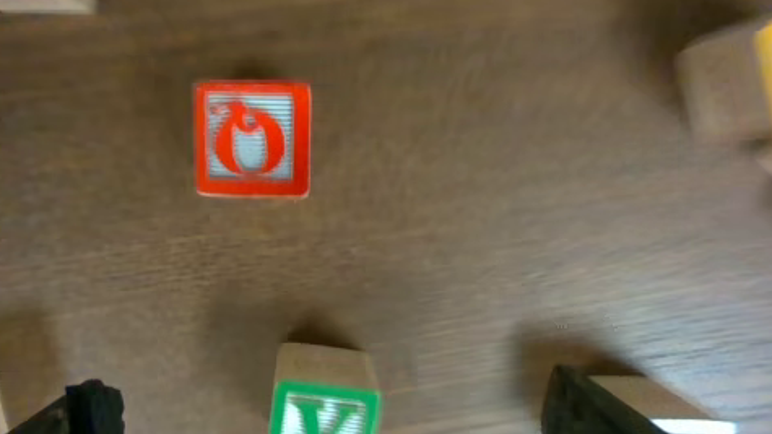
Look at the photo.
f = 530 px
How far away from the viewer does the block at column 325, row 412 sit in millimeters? 154
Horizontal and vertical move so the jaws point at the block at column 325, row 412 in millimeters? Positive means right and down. 4, 46
